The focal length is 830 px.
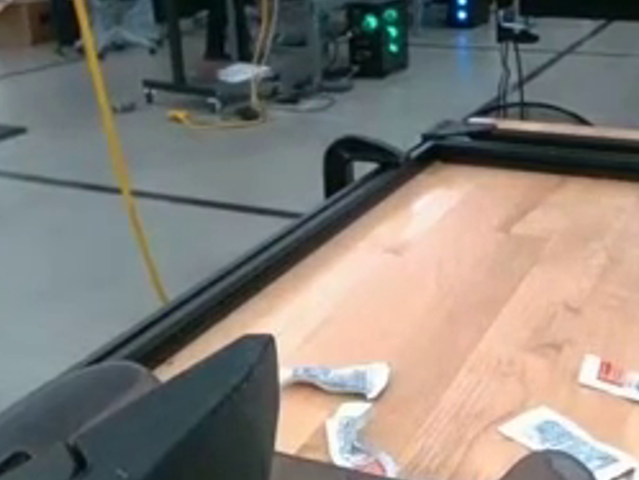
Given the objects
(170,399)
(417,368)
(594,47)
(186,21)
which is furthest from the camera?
(186,21)

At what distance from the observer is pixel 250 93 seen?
14.610 ft

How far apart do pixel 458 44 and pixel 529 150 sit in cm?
475.1

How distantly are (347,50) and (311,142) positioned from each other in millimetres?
1282

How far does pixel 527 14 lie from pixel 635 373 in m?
0.86

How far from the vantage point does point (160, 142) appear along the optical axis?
13.322 ft

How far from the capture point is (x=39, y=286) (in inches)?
104.29

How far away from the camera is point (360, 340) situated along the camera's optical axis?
48.8 cm

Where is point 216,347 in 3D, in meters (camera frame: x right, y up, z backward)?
(-0.058, -0.062, -0.493)

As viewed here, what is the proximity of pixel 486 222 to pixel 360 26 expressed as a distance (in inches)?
172.05

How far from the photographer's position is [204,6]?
15.834 ft

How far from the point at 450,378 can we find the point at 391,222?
9.31 inches

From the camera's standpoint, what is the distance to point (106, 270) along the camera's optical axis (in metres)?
2.74

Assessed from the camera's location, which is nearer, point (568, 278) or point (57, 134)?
point (568, 278)

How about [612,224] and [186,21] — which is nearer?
[612,224]

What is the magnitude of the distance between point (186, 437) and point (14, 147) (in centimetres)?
428.1

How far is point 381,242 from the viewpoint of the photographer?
62.4cm

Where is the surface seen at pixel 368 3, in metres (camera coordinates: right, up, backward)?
(0.287, 1.363, -4.758)

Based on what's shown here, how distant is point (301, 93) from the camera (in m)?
4.75

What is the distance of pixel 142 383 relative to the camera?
30.8cm

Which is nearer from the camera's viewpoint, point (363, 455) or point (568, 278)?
point (363, 455)

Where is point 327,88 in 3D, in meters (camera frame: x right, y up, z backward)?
(0.055, 0.889, -4.884)

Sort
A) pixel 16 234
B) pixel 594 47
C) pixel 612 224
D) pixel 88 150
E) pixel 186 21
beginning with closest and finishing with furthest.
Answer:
pixel 612 224
pixel 16 234
pixel 88 150
pixel 594 47
pixel 186 21
